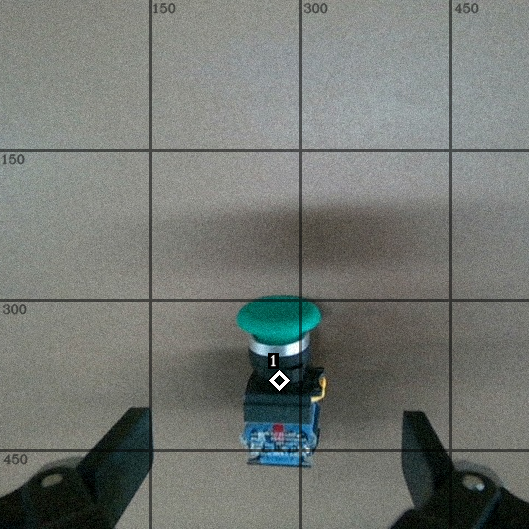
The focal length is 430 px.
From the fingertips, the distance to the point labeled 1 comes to 0.034 m.
